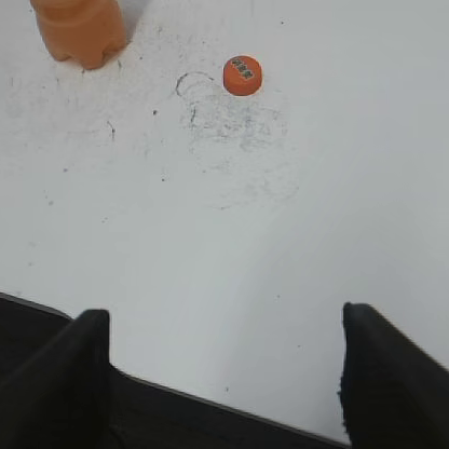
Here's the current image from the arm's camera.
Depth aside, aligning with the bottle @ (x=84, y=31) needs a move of 9.5 cm left and 5.1 cm up.
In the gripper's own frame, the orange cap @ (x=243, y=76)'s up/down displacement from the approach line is 2.1 cm up.
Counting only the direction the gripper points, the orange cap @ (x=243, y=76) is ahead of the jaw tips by 30.3 cm.
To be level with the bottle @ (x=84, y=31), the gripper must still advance 30.8 cm.
